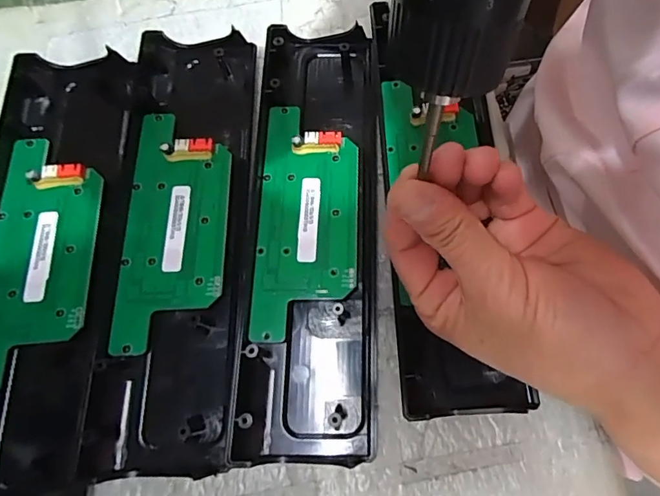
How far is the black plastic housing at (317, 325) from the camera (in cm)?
25.8
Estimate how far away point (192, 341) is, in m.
0.245
